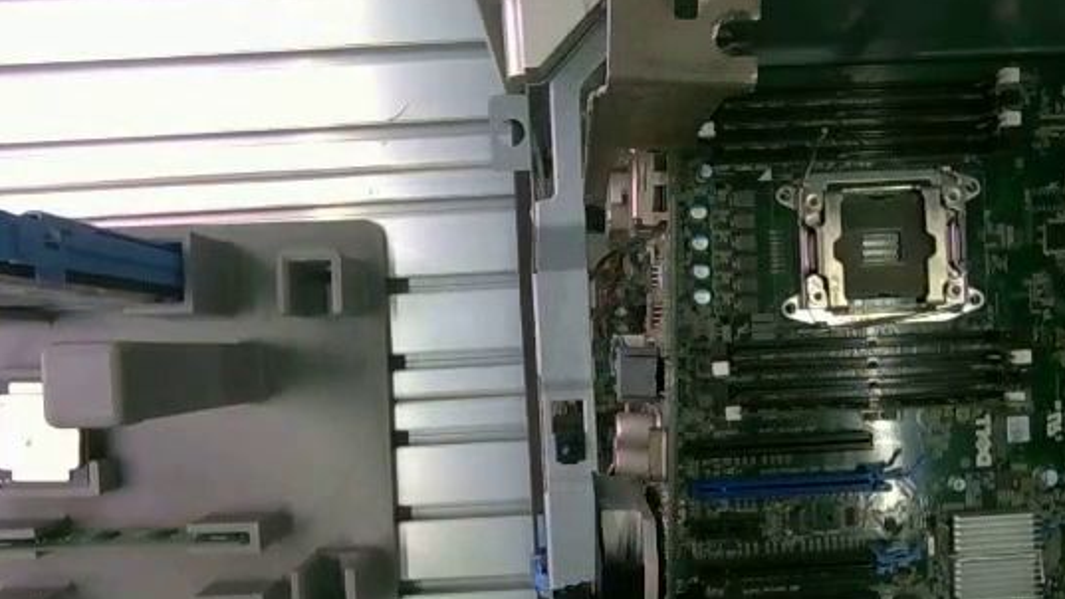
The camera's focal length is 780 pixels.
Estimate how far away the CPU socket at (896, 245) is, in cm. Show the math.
Real size ≈ 8.1 cm
Edges: (802, 250), (964, 243)
Size in pixels = √((964 - 802)² + (250 - 243)²) = 162 px
Depth = focal length · real size / size in pixels = 780 · 8.1 / 162 = 39.0 cm
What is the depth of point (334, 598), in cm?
38.7
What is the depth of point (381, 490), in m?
0.406
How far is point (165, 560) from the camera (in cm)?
40.2
